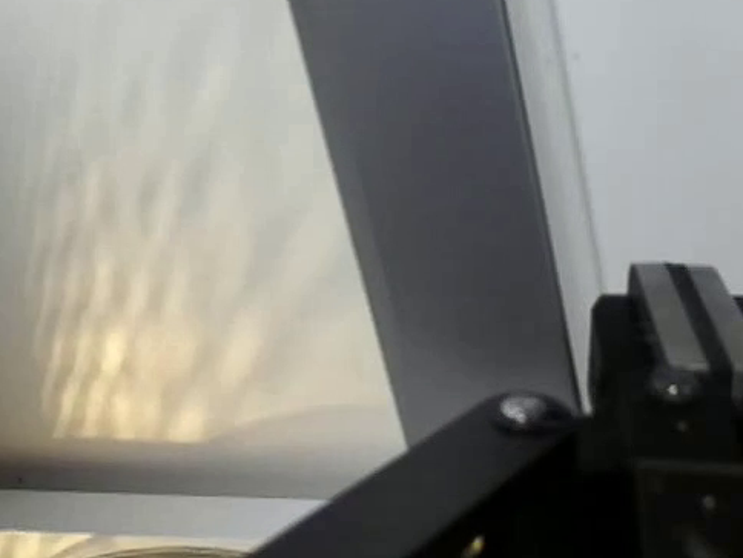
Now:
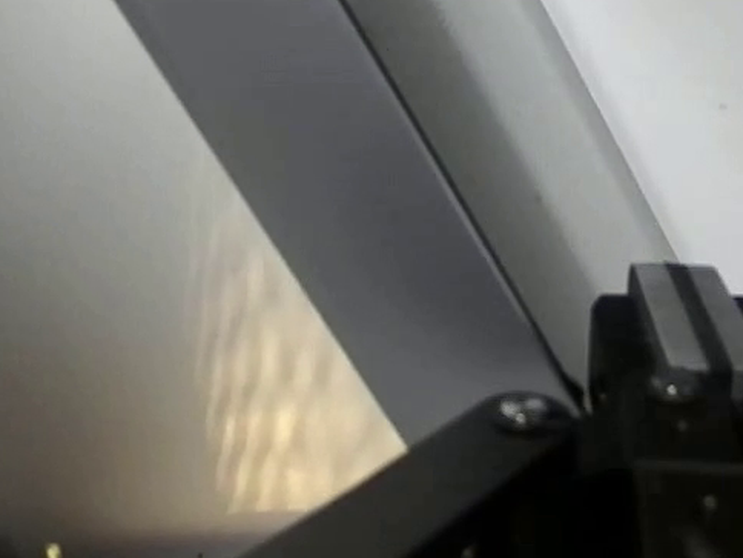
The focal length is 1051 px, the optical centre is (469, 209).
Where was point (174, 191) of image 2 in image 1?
[12, 94]
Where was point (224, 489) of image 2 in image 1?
[50, 411]
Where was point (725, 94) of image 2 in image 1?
[579, 46]
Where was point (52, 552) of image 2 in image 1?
out of view
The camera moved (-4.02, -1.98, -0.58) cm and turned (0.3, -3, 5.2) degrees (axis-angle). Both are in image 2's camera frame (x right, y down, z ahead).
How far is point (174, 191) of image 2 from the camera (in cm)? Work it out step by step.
Match in image 1: (12, 94)
Lens distortion: small
Corrected for the turn = (12, 94) rotated by (-0.3, 3, -5.2) degrees = (68, 140)
Shift in x = 68 - 174 = -106 px
Pixels from centre = 68 - 469 = -401 px
Depth = (focal length * move right - pixels from centre * move ahead) / shift = (1051 * (-4.02) - (-401) * (-0.58)) / (-106) = (-4225.02 - 232.58) / (-106) = -4457.6 / (-106) = 42.1 cm
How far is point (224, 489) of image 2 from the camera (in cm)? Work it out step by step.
Match in image 1: (50, 411)
Lens distortion: small
Corrected for the turn = (50, 411) rotated by (-0.3, 3, -5.2) degrees = (132, 447)
Shift in x = 132 - 224 = -92 px
Pixels from centre = 132 - 469 = -337 px
Depth = (focal length * move right - pixels from centre * move ahead) / shift = (1051 * (-4.02) - (-337) * (-0.58)) / (-92) = (-4225.02 - 195.46) / (-92) = -4420.48 / (-92) = 48.0 cm
